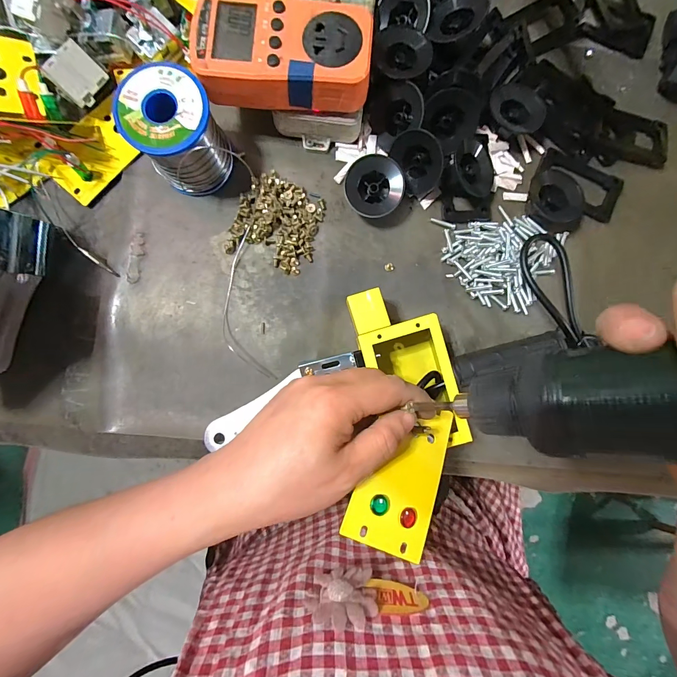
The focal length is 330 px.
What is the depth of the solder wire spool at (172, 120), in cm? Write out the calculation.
Edge pixels: (128, 74), (229, 178)
True size: about 11.5 cm
Size in pixels = sqrt((229 - 128)^2 + (178 - 74)^2) = 145 px
Depth = focal length * true size / size in pixels = 330 * 11.5 / 145 = 26.2 cm
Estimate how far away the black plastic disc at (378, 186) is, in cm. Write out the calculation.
Edge pixels: (374, 154), (374, 219)
True size: about 5.6 cm
Size in pixels = 219 - 154 = 65 px
Depth = focal length * true size / size in pixels = 330 * 5.6 / 65 = 28.4 cm
